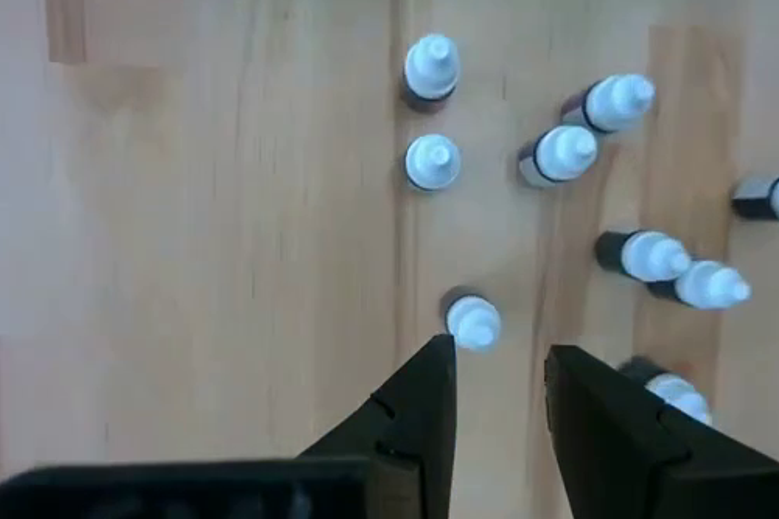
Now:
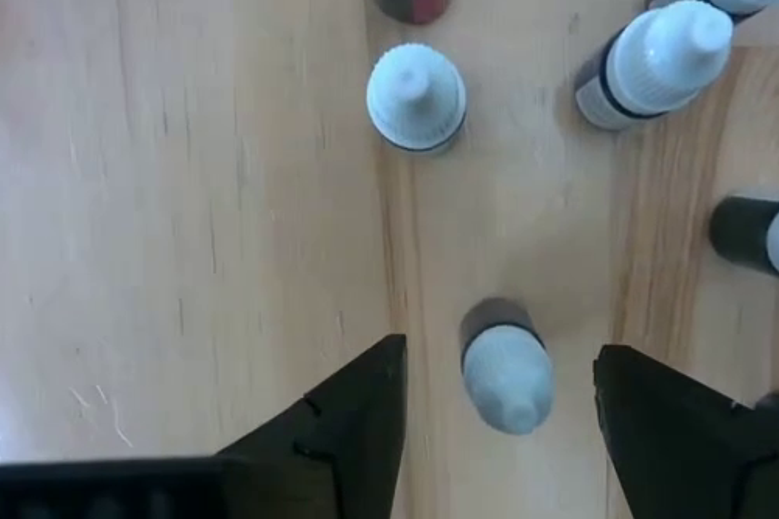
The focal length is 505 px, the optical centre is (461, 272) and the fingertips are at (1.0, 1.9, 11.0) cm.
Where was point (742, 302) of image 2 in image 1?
[614, 293]
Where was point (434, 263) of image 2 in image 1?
[427, 259]
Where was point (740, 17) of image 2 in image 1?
[609, 132]
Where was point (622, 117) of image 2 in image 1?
[545, 180]
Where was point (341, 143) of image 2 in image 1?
[372, 183]
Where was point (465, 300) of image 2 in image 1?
[446, 285]
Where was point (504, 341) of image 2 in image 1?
[472, 306]
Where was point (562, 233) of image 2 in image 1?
[508, 247]
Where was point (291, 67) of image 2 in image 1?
[347, 133]
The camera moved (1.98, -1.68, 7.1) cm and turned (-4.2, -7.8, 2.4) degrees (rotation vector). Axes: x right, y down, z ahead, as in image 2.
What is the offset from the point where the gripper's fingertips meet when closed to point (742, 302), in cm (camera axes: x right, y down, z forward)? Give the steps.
Same point in image 1: (614, 293)
Lens distortion: small
With the camera's turn undone = (614, 293) rotated by (4.2, 7.8, -2.4) degrees = (693, 248)
Shift in y = 248 - 302 = -54 px
Pixels from centre = 248 - 272 = -24 px
Depth = (focal length * move down - pixels from centre * move ahead) / shift = (505 * (-1.68) - (-24) * 7.1) / (-54) = (-848.4 - (-170.4)) / (-54) = -678 / (-54) = 12.6 cm
Right of the camera = (x - centre x) * depth / focal length = (742 - 461) * 12.6 / 505 = 7.0 cm
Down from the camera = (y - centre y) * depth / focal length = (302 - 272) * 12.6 / 505 = 0.7 cm
Offset = (right, down, depth) - fingertips = (7.0, 0.7, 12.6) - (1.0, 1.9, 11.0) = (6.0, -1.2, 1.6) cm
Is that point where the fingertips would close? no
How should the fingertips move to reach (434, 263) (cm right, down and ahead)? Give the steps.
Same point in image 1: (427, 259)
Lens distortion: small
With the camera's turn undone = (427, 259) rotated by (4.2, 7.8, -2.4) degrees = (495, 222)
Shift in x = 495 - 434 = 61 px
Pixels from centre = 495 - 461 = 34 px
Depth = (focal length * move right - pixels from centre * move ahead) / shift = (505 * 1.98 - 34 * 7.1) / 61 = (999.9 - 241.4) / 61 = 758.5 / 61 = 12.4 cm
Right of the camera = (x - centre x) * depth / focal length = (434 - 461) * 12.4 / 505 = -0.7 cm
Down from the camera = (y - centre y) * depth / focal length = (263 - 272) * 12.4 / 505 = -0.2 cm
Offset = (right, down, depth) - fingertips = (-0.7, -0.2, 12.4) - (1.0, 1.9, 11.0) = (-1.7, -2.1, 1.4) cm
Is that point where the fingertips would close? no
